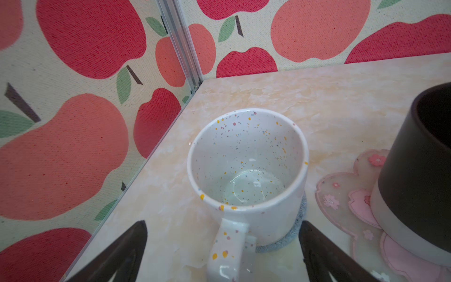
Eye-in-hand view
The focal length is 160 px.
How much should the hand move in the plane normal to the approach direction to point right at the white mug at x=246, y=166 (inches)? Right by 1.3 inches, then down by 1.3 inches.
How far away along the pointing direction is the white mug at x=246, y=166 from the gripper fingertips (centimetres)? Approx. 10.3 centimetres.
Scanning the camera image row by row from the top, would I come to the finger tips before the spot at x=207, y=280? Yes.
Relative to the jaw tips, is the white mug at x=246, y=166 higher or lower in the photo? Higher.
